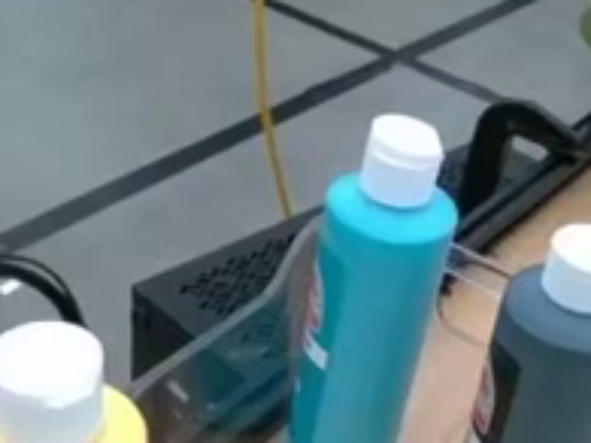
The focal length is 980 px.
<question>How much more distant than pixel (392, 135) is pixel (210, 195)?
[A] 1.87 m
[B] 2.81 m
[C] 1.24 m</question>
<answer>[A] 1.87 m</answer>
<question>How much more distant than pixel (1, 383) is pixel (574, 40)?
[A] 4.25 m
[B] 3.00 m
[C] 2.11 m</question>
<answer>[B] 3.00 m</answer>
<question>How much more distant than pixel (40, 119) is pixel (459, 19)?
[A] 0.53 m
[B] 1.34 m
[C] 0.84 m
[D] 2.12 m</question>
<answer>[C] 0.84 m</answer>
<question>Please tell me the depth of pixel (74, 271) as seen from the camera.
[A] 1.22 m
[B] 0.48 m
[C] 1.94 m
[D] 0.76 m</question>
<answer>[C] 1.94 m</answer>
<question>How far off is pixel (40, 119) from pixel (210, 195)?
[A] 0.25 m
[B] 0.50 m</question>
<answer>[B] 0.50 m</answer>
